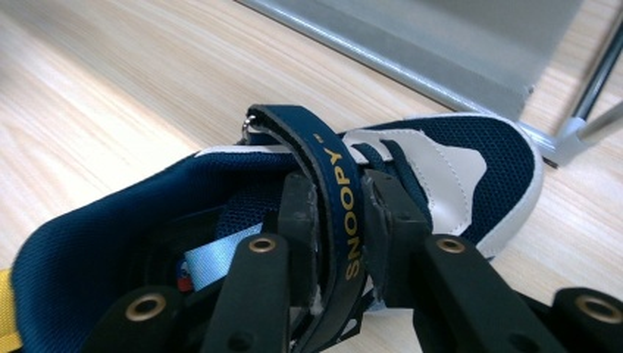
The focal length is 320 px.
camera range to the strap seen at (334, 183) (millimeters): 83
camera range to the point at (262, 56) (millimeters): 227
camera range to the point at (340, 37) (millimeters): 220
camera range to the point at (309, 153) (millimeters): 84
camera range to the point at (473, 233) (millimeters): 134
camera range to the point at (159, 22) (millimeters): 246
